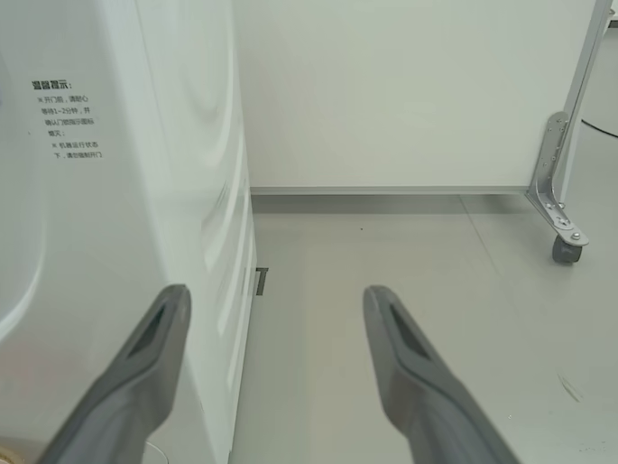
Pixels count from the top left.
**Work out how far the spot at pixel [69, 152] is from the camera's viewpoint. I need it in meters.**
I'd estimate 0.258 meters.

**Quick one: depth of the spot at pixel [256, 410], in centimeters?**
Estimated at 59.6 centimeters.

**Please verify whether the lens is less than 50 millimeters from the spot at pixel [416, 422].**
no

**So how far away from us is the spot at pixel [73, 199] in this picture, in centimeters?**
Around 27.3 centimeters.

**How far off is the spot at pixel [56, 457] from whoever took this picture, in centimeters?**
The spot at pixel [56, 457] sits about 5.9 centimeters away.

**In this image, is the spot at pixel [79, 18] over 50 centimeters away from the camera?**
no

